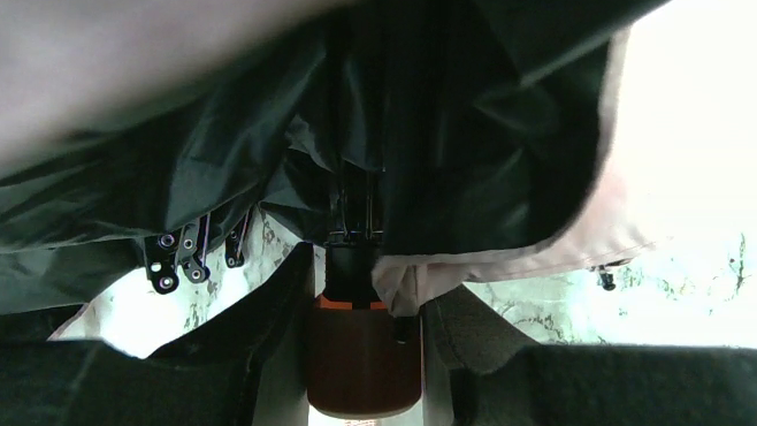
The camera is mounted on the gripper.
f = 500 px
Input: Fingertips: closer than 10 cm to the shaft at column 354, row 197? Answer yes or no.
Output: yes
